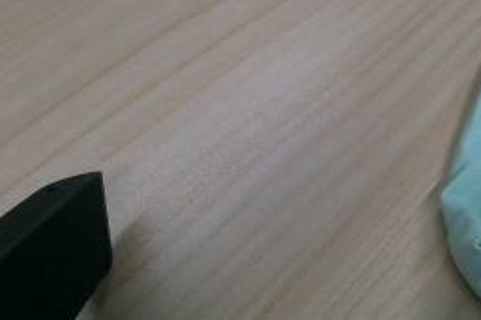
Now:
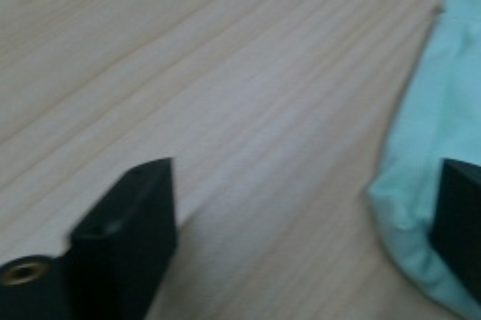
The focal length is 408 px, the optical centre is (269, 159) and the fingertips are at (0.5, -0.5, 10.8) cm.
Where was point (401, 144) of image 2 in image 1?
[475, 147]
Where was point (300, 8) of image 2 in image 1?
out of view
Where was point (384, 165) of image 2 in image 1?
[456, 169]
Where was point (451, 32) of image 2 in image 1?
out of view
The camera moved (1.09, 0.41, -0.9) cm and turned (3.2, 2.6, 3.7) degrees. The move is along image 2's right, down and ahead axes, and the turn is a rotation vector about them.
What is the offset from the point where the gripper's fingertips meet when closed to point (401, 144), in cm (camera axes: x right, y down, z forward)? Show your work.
In image 1: (475, 147)
Lens distortion: small
Corrected for the turn = (475, 147) rotated by (-3.2, -2.6, -3.7) degrees = (452, 157)
Disparity in x = 452 - 401 = 51 px
Pixels from centre = 452 - 269 = 183 px
Depth = (focal length * move right - pixels from centre * move ahead) / disparity = (408 * 1.09 - 183 * (-0.9)) / 51 = (444.72 - (-164.7)) / 51 = 609.42 / 51 = 11.9 cm
Right of the camera = (x - centre x) * depth / focal length = (401 - 269) * 11.9 / 408 = 3.9 cm
Down from the camera = (y - centre y) * depth / focal length = (144 - 159) * 11.9 / 408 = -0.4 cm
Offset = (right, down, depth) - fingertips = (3.9, -0.4, 11.9) - (0.5, -0.5, 10.8) = (3.4, 0.1, 1.1) cm
Would closing now pinch that exact spot? maybe
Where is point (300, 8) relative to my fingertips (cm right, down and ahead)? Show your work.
In image 1: out of view, so can't triangulate
Estimated depth ~ 15.1 cm
Right of the camera = (x - centre x) * depth / focal length = (300 - 269) * 15.1 / 408 = 1.1 cm
Down from the camera = (y - centre y) * depth / focal length = (8 - 159) * 15.1 / 408 = -5.6 cm
Offset = (right, down, depth) - fingertips = (1.1, -5.6, 15.1) - (0.5, -0.5, 10.8) = (0.6, -5.1, 4.3) cm
Would closing now pinch that exact spot? no
